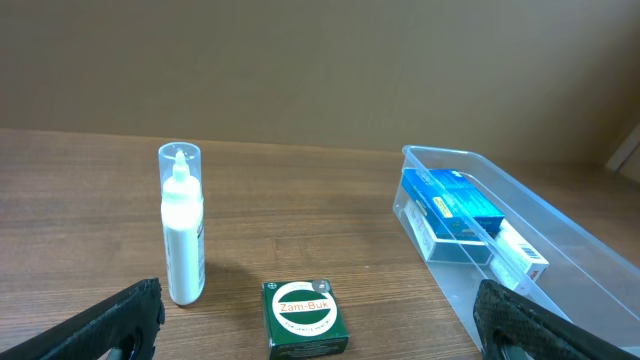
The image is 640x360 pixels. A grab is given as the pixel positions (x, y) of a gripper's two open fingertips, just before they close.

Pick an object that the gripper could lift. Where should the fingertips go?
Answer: [[143, 189], [216, 186]]

